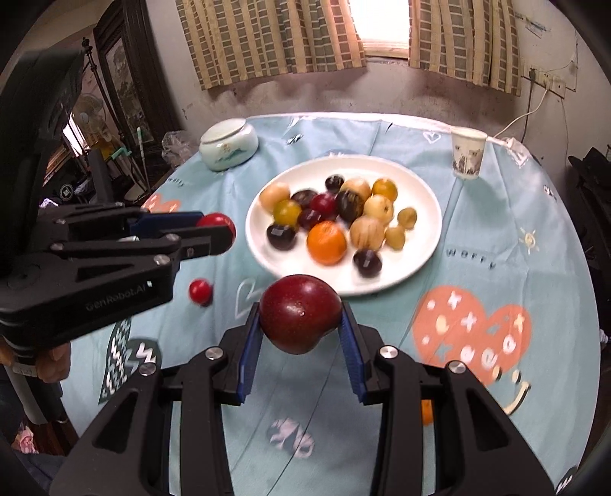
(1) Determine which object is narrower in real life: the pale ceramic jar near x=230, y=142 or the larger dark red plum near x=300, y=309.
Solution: the larger dark red plum
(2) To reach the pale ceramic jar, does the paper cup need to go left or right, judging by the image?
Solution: left
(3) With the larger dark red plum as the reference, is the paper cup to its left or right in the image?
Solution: right
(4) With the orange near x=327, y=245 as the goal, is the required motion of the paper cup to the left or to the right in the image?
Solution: left
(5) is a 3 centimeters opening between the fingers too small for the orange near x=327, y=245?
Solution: yes
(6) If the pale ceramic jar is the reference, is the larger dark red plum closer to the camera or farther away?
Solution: closer
